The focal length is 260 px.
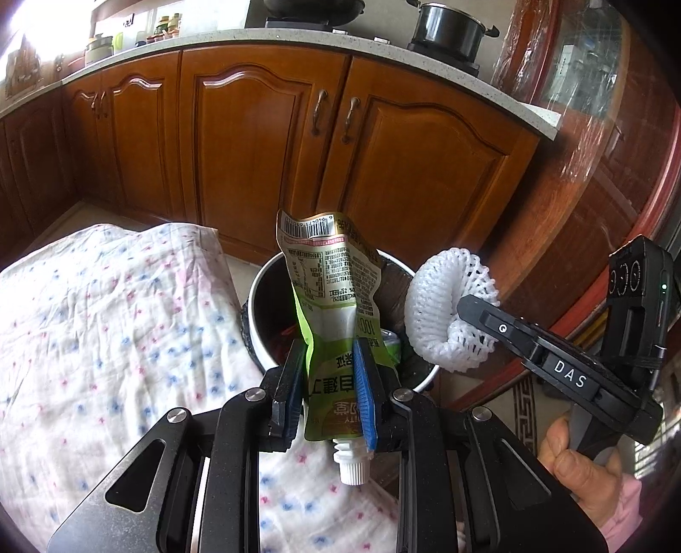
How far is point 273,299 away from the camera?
28.1 cm

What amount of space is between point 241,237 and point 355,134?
48.9 cm

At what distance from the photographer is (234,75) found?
0.457m

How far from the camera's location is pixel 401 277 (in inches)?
12.45

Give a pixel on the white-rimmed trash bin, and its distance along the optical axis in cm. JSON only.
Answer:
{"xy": [257, 293], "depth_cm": 23.9}

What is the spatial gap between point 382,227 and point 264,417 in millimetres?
635

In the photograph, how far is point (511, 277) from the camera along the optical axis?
53.8 cm

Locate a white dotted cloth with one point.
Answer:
[98,332]

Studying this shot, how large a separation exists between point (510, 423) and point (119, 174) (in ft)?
5.920

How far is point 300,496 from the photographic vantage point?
143mm

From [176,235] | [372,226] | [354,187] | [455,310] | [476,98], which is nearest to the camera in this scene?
[455,310]

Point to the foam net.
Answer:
(438, 310)

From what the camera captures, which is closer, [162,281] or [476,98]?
[162,281]

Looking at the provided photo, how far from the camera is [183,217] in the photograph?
2.680 feet

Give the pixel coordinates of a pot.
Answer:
(447, 30)

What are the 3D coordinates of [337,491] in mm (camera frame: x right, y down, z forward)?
(7, 160, 151)

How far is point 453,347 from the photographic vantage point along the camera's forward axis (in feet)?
0.517

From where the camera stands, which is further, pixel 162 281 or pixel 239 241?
pixel 239 241

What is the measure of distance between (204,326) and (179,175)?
70.1cm

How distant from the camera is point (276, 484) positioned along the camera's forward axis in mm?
148

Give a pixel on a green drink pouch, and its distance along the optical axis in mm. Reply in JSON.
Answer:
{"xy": [330, 289], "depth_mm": 134}

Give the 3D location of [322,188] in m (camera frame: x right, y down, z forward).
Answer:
(-0.013, -0.227, 0.630)
